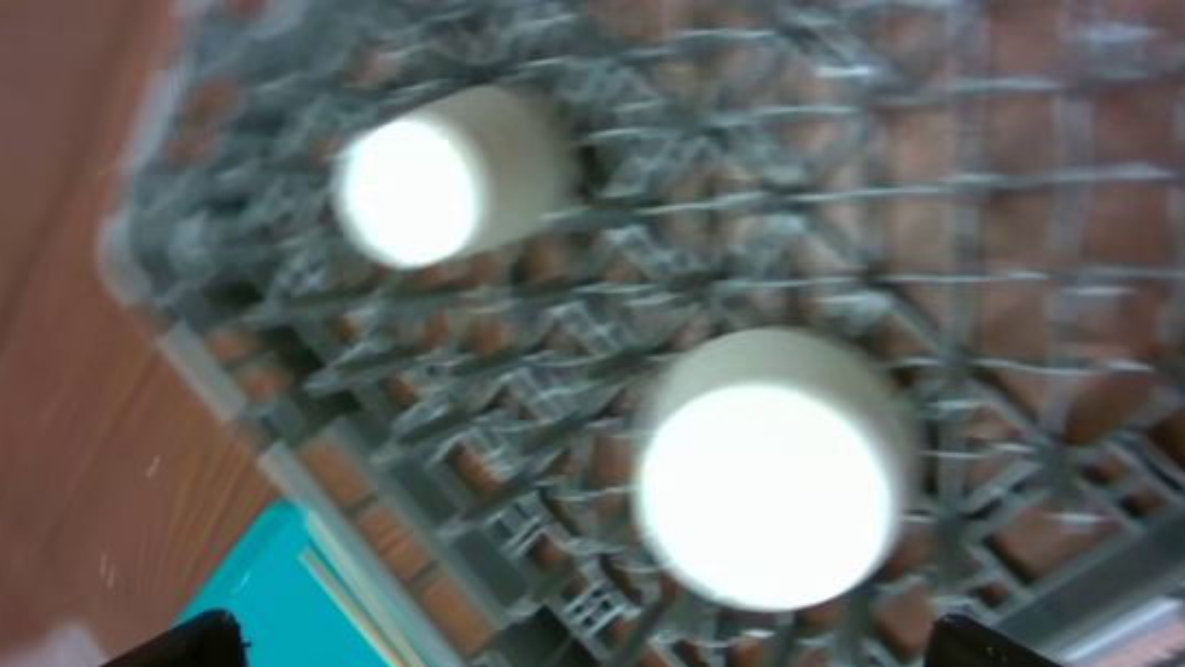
**How wide is the small white bowl at (775, 455), for grasping purposes?**
Maybe 9.9 cm.

**What's the range from the camera to the small white bowl at (775, 455)?**
Approximately 25.6 cm.

